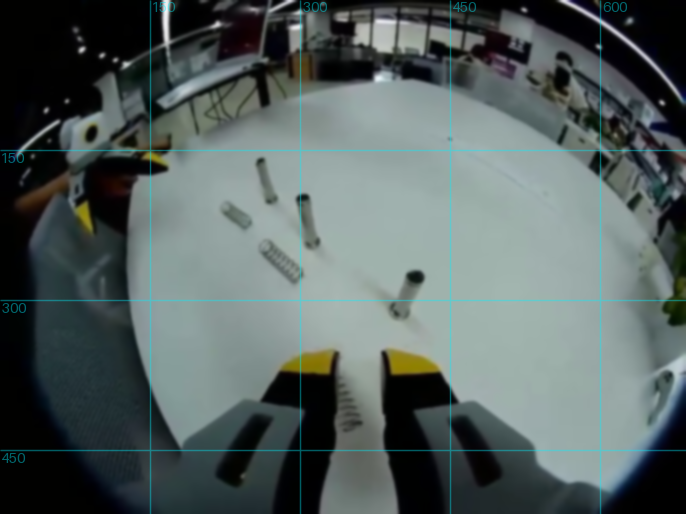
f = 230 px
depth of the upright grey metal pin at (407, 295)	0.146 metres
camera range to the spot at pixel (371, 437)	0.120 metres
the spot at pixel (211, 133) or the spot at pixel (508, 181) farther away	The spot at pixel (211, 133)
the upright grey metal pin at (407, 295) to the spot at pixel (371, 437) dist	0.106 metres
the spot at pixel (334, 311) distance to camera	0.180 metres
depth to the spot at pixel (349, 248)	0.217 metres
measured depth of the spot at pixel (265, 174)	0.228 metres
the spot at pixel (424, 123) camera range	0.431 metres
